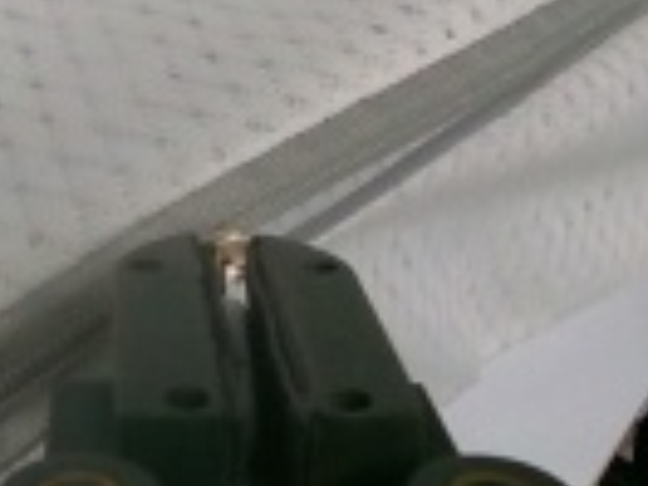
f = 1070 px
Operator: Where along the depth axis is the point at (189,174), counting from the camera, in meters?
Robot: ~0.133 meters
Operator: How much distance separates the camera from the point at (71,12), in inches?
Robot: ~6.0 inches
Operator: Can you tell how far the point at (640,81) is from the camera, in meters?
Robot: ~0.213 meters
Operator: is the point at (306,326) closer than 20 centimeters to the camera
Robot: yes
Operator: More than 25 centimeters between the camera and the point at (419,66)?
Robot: no
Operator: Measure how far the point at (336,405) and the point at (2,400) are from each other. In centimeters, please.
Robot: ~5.8 centimeters
